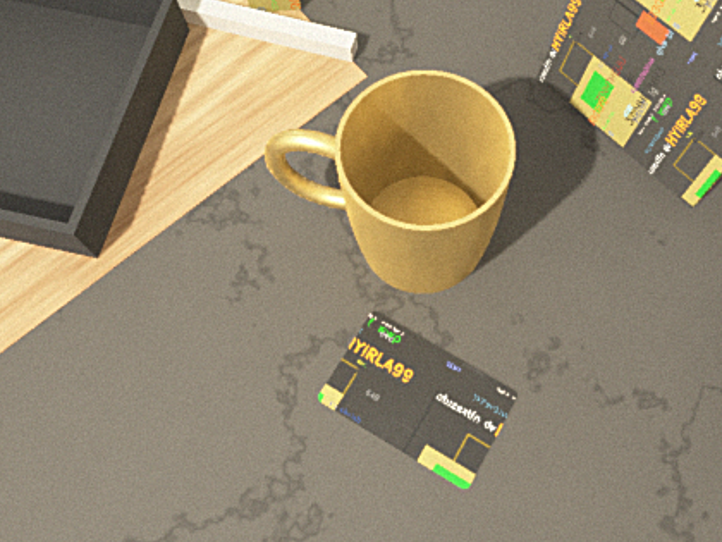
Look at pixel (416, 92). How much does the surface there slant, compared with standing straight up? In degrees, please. 0
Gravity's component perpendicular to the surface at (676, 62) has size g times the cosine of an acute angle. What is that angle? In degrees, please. 75
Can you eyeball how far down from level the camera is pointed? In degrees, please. 70
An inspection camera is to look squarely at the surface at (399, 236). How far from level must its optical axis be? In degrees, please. 0
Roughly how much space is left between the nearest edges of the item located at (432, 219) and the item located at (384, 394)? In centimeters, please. 1.6
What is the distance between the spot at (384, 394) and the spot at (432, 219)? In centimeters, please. 9.7
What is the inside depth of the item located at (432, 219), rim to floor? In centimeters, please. 9.5
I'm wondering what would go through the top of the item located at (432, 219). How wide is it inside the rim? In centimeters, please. 7.3
